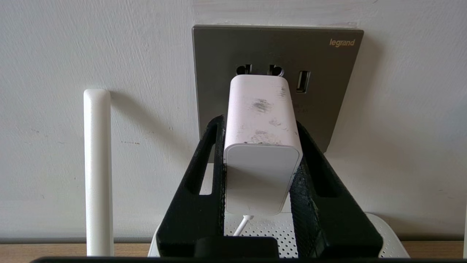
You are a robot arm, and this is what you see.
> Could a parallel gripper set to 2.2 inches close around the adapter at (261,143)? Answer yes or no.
Yes
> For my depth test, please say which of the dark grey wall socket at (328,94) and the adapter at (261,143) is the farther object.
The dark grey wall socket
